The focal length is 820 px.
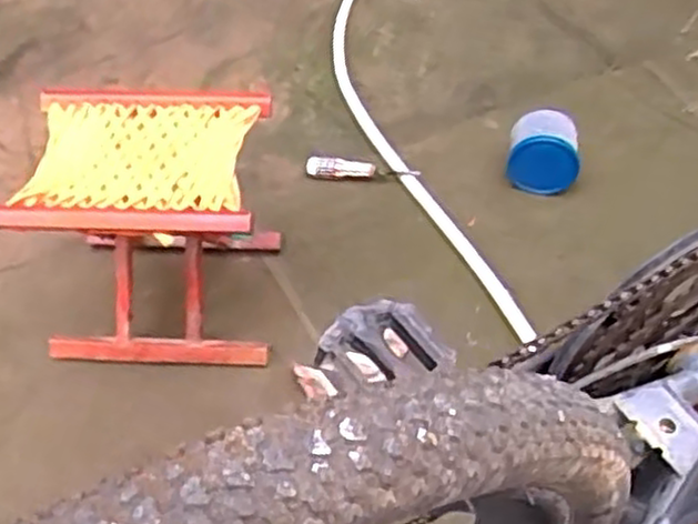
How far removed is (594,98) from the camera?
5.091 ft

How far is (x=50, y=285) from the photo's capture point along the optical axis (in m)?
1.274

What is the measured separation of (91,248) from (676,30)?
3.826 feet

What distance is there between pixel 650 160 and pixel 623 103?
0.417ft

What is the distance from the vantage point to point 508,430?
0.309 metres

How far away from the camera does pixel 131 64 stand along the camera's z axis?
1672 mm

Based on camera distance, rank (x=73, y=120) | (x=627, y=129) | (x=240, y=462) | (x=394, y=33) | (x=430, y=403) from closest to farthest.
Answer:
1. (x=240, y=462)
2. (x=430, y=403)
3. (x=73, y=120)
4. (x=627, y=129)
5. (x=394, y=33)

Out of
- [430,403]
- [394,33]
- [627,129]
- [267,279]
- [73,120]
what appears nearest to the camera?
[430,403]

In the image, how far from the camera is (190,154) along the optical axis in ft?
3.443

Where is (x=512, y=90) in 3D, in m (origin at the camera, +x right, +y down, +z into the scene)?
(0.306, -0.322, 1.561)

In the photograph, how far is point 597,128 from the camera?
151.6 cm

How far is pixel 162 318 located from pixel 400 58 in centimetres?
75.0

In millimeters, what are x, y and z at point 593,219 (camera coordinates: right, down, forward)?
(390, -68, 1336)

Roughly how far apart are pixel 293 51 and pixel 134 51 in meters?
0.335

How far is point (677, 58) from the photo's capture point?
1600 millimetres

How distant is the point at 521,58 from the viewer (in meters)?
1.650

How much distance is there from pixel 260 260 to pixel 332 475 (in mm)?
1074

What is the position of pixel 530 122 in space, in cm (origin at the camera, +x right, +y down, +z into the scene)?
(29.7, -22.8, 136.0)

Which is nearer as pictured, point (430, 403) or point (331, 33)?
point (430, 403)

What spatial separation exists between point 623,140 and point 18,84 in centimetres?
113.5

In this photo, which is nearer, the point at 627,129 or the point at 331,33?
the point at 627,129

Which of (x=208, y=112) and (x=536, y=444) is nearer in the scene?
(x=536, y=444)

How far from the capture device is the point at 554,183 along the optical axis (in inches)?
54.05
